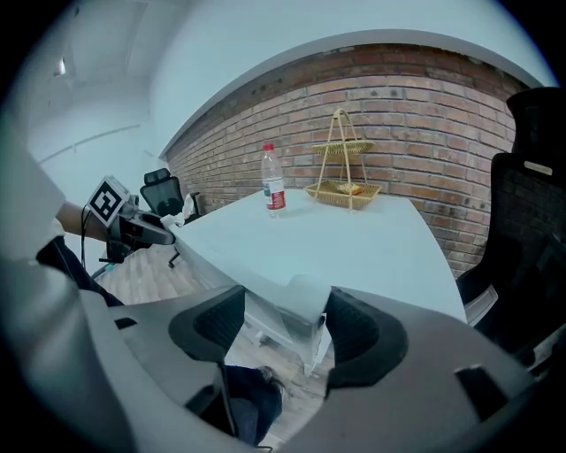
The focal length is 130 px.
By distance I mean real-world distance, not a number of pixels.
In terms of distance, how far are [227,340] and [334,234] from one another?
30.2 cm

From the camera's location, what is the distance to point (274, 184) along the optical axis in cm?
38.0

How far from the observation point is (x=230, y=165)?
38.96 inches

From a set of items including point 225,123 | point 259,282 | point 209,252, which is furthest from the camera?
point 225,123

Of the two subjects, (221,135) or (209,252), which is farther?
(221,135)

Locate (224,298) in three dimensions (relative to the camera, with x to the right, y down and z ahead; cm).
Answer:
(-3.5, 4.5, 6.9)

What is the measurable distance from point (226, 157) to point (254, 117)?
1.362 feet

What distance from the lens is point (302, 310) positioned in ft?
0.244

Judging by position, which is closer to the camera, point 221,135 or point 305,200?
point 305,200

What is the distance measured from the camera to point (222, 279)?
0.384 ft

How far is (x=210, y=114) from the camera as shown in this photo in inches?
34.02

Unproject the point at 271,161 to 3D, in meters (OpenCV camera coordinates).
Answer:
(-0.036, -0.173, 0.362)

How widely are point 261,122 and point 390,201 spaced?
0.800 metres

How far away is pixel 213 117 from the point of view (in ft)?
2.820

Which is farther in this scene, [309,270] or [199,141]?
[199,141]

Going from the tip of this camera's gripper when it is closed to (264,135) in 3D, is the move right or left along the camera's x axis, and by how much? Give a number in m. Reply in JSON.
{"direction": "left", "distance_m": 0.105}

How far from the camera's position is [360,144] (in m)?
0.333

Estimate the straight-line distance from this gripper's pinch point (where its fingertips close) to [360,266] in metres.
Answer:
0.126

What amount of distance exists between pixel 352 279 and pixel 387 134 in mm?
614

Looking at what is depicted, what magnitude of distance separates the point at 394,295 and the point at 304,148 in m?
0.698

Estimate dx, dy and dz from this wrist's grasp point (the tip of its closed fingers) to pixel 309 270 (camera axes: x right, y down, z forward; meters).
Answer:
(0.042, 0.013, 0.068)

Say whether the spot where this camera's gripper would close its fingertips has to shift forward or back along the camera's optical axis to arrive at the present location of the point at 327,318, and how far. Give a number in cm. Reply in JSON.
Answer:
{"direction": "back", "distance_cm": 2.5}

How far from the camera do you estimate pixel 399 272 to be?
0.145 m

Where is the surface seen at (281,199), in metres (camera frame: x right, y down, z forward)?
(-0.006, -0.069, 0.407)

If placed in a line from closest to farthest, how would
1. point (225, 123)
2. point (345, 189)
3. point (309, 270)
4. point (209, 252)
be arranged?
point (209, 252) < point (309, 270) < point (345, 189) < point (225, 123)

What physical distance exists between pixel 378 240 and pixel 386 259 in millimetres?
125

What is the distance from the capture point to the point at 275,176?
1.229 ft
